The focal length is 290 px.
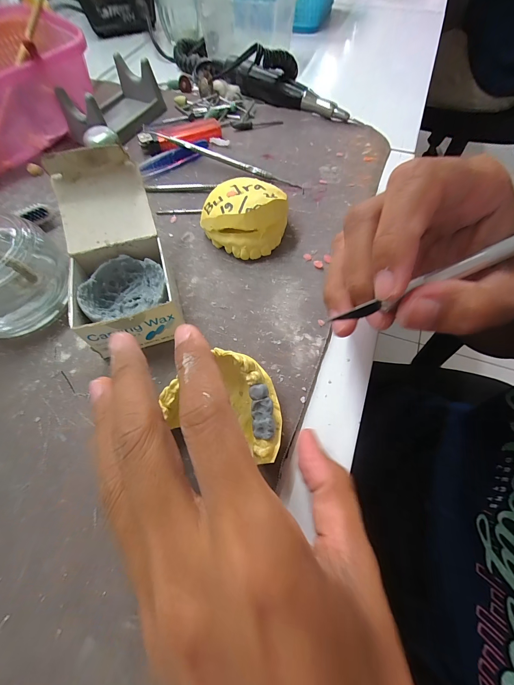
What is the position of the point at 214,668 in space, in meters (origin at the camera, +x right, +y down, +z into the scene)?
(-0.010, 0.078, 0.065)

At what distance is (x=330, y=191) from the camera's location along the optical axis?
252 mm

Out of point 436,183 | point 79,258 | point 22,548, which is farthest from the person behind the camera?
point 79,258

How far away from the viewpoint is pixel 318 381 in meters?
0.170

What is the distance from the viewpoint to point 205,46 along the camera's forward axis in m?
0.365

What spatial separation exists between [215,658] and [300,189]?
0.928 ft

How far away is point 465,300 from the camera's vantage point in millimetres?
110

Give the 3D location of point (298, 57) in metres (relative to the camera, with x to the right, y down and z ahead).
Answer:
(0.059, -0.408, 0.426)

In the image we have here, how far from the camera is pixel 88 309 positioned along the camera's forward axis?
0.159m

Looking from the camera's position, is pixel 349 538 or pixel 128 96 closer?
pixel 349 538

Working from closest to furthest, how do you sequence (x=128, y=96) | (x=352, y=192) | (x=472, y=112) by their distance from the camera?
(x=352, y=192)
(x=128, y=96)
(x=472, y=112)

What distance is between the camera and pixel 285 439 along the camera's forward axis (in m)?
0.151

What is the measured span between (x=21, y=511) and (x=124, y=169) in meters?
0.199

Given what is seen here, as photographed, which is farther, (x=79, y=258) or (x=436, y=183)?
(x=79, y=258)

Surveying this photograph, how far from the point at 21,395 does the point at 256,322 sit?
146mm

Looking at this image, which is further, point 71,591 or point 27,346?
point 27,346

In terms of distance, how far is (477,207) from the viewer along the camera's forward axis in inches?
4.74

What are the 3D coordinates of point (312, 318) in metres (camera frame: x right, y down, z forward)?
(0.036, -0.015, 0.188)

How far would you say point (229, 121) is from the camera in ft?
1.010

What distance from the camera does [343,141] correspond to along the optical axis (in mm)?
289

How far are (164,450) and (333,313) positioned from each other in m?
0.096

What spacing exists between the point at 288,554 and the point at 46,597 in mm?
124

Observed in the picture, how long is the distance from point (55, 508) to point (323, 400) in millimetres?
149
